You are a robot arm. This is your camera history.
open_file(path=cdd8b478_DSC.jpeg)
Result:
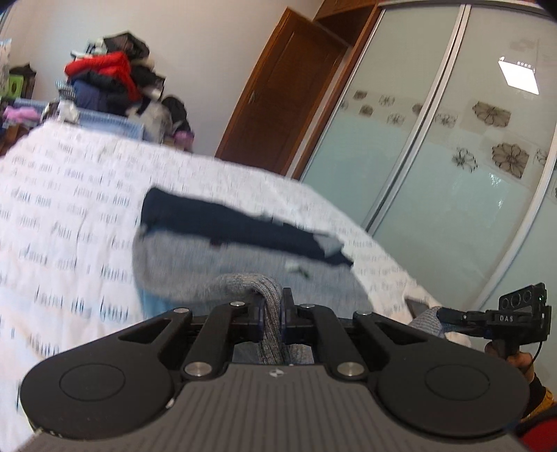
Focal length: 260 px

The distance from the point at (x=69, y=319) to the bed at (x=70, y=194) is 28 centimetres.
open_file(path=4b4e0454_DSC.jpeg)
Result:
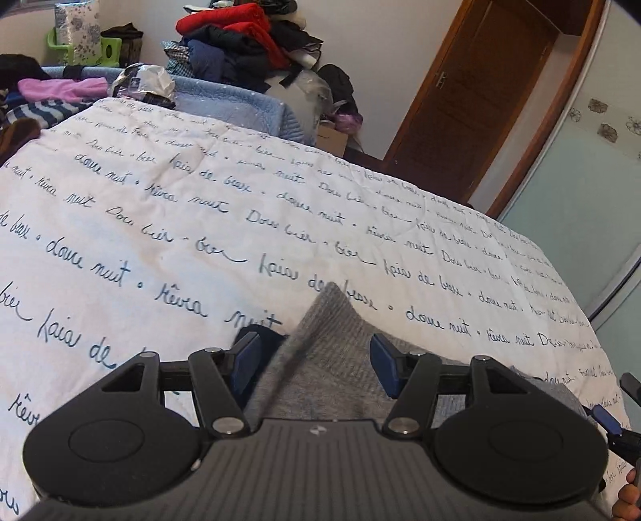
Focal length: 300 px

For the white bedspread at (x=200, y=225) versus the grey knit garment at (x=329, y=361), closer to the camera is the grey knit garment.
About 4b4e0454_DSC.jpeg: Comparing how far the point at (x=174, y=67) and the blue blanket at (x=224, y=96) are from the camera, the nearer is the blue blanket at (x=224, y=96).
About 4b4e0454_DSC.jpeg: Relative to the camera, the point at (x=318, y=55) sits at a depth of 170 centimetres.
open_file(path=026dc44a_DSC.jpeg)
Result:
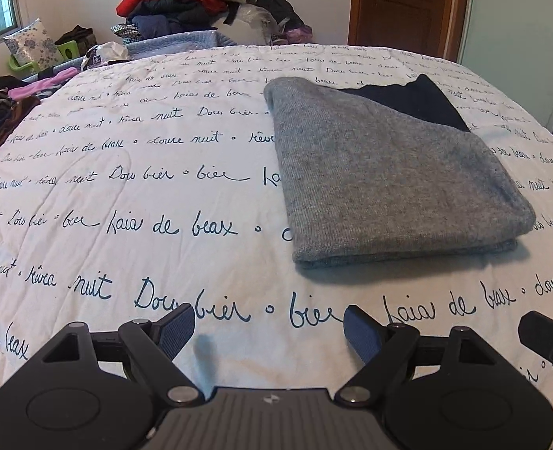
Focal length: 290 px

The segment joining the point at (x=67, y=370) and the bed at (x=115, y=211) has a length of 21 centimetres.
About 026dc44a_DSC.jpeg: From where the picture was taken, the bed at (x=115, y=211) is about 24 centimetres away.
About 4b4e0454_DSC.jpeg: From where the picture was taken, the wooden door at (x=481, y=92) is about 184 centimetres away.
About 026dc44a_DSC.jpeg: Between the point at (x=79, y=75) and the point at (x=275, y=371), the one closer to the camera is the point at (x=275, y=371).
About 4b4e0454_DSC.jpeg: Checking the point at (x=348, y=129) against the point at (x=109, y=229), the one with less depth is the point at (x=109, y=229).
